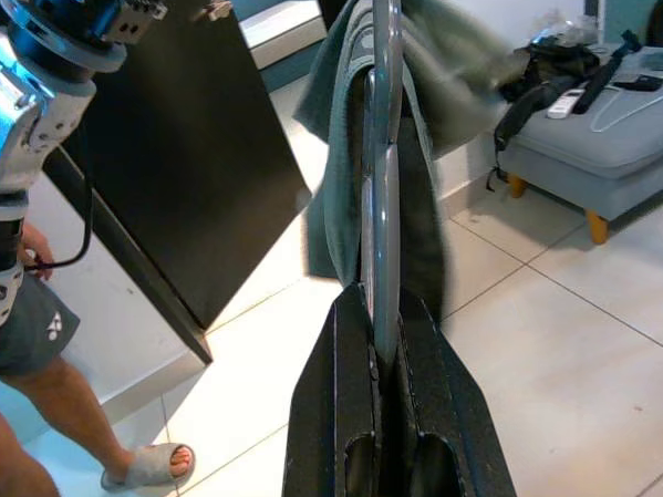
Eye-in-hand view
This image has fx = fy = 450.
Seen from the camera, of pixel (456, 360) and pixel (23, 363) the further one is pixel (23, 363).
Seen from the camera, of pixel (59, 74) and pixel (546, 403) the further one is pixel (546, 403).
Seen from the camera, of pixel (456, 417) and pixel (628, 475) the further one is pixel (628, 475).
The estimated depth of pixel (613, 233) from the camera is 115.1 cm.
